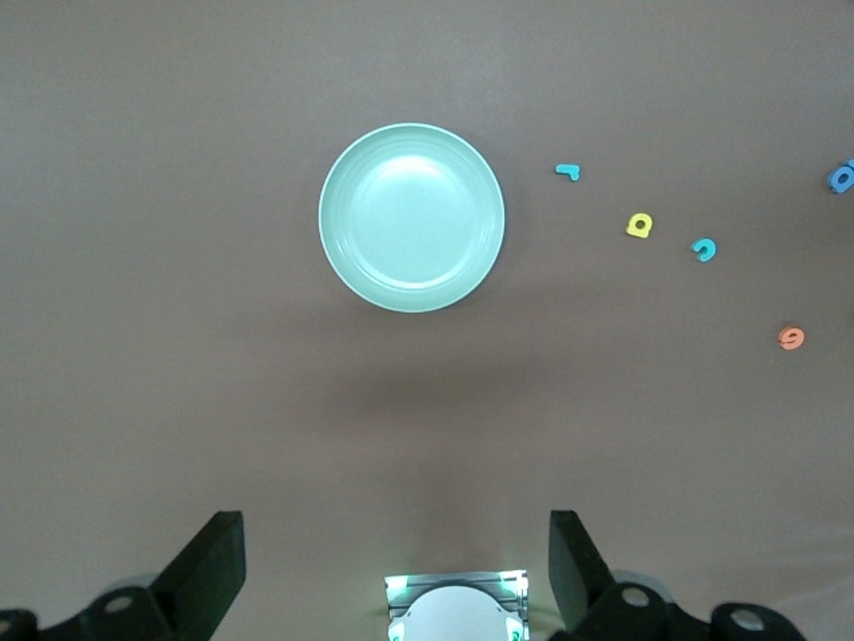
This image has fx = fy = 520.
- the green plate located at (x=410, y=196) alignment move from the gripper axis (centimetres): left: 1.3; up: 16.6
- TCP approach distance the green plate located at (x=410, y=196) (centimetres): 41.0
